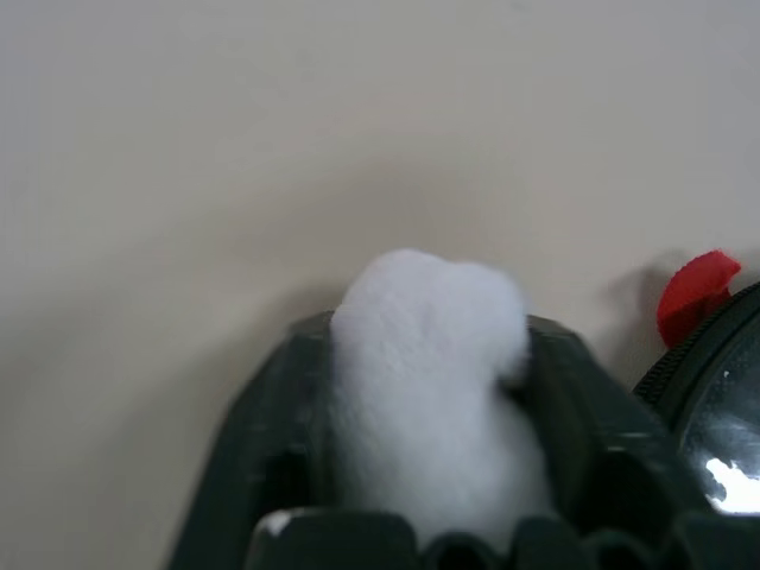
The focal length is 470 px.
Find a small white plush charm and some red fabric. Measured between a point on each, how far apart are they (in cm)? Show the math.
Small white plush charm: pixel (436, 448), depth ≈ 7.0 cm
Red fabric: pixel (697, 290), depth ≈ 11.6 cm
Offset in the image plane ≈ 7.5 cm
Depth offset = 11.6 − 7.0 = 4.6 cm
Total distance = √(offset in the image plane² + depth offset²) = √(7.5² + 4.6²) = 8.8 cm
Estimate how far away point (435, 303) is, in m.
0.080
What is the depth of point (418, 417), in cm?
7.2
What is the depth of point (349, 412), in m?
0.074
